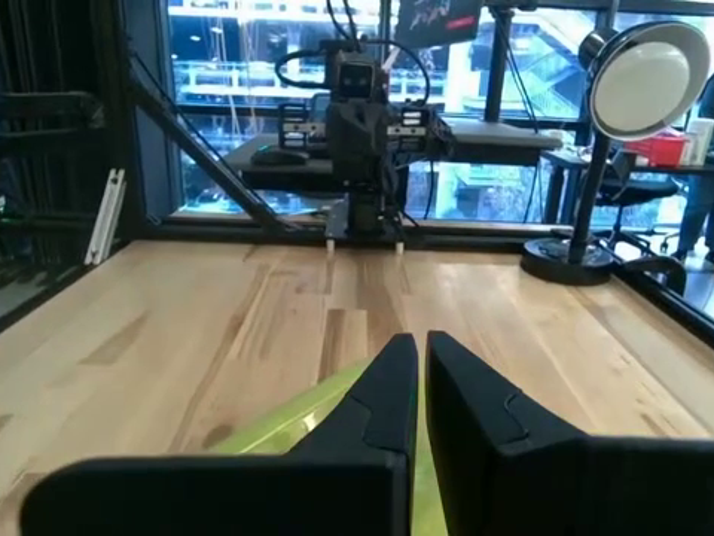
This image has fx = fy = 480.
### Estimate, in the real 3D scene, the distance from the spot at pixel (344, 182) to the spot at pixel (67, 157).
around 38.8 cm

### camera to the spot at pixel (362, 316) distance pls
around 53.2 cm

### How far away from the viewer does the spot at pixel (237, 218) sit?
around 77.4 cm

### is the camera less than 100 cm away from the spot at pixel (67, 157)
yes

